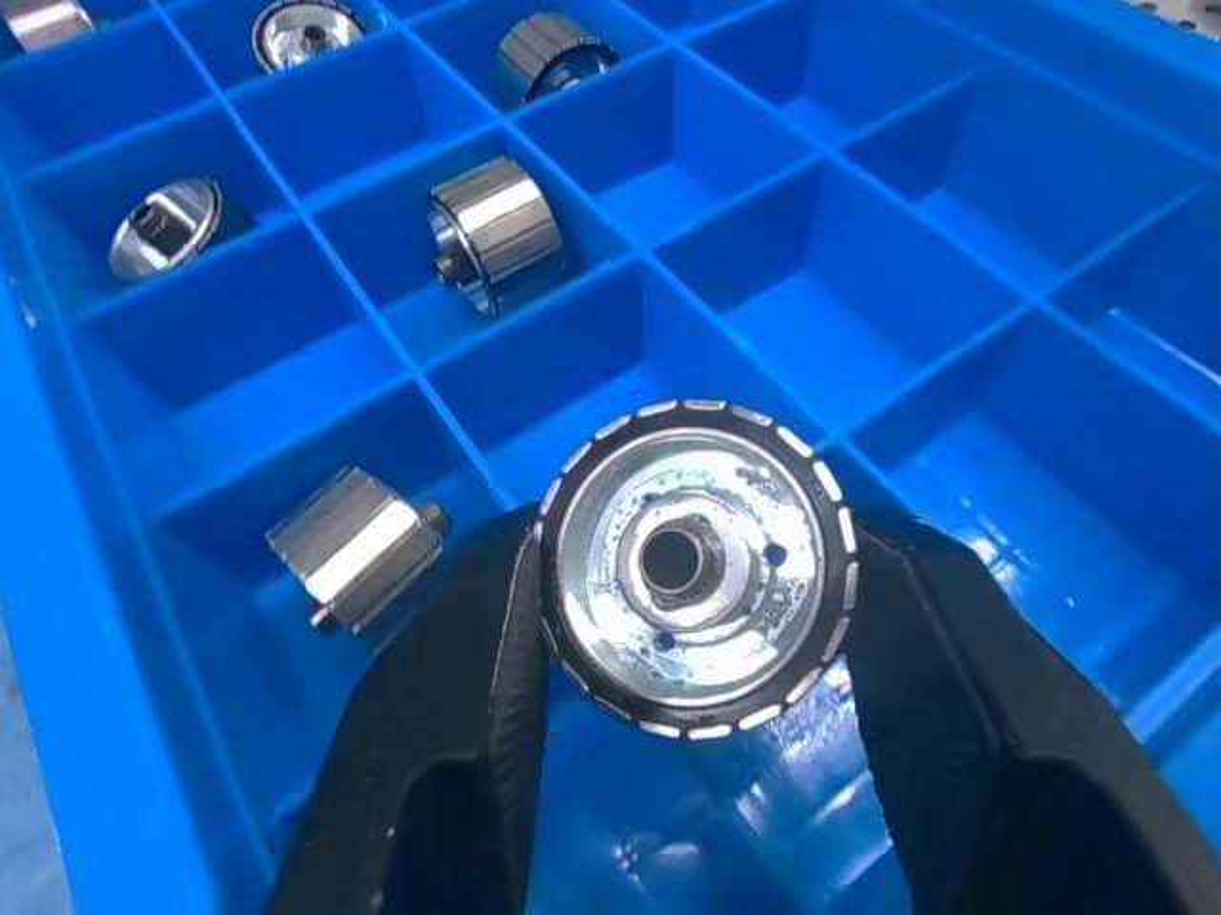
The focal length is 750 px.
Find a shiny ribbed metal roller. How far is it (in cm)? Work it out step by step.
Position in the image: (493, 227)
Endpoints: (435, 266), (550, 211)
Apparent span = sqrt((550 - 435)^2 + (266 - 211)^2) = 127 px
Real span: about 2.9 cm
Distance = focal length * real span / apparent span = 750 * 2.9 / 127 = 17.1 cm
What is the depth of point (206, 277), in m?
0.155
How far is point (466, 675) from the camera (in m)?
0.069
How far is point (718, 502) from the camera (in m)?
0.096
